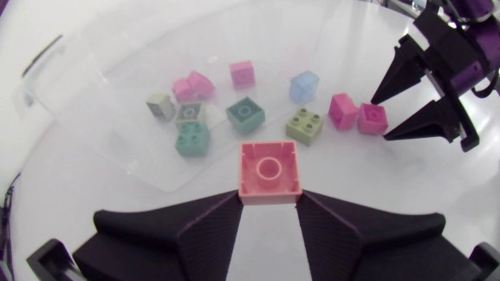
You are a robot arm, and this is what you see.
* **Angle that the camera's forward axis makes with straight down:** 36°
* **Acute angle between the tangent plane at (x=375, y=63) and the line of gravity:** 90°
